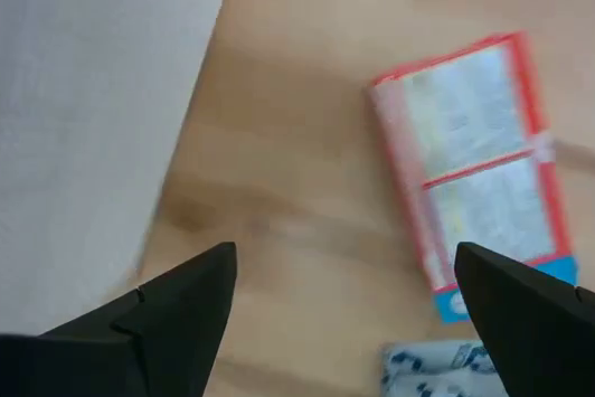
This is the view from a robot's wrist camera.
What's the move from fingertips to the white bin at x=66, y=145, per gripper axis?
Left 15.6 cm, up 1.3 cm and forward 10.8 cm
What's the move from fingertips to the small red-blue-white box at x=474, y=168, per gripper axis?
Right 6.7 cm, up 0.7 cm and forward 8.1 cm
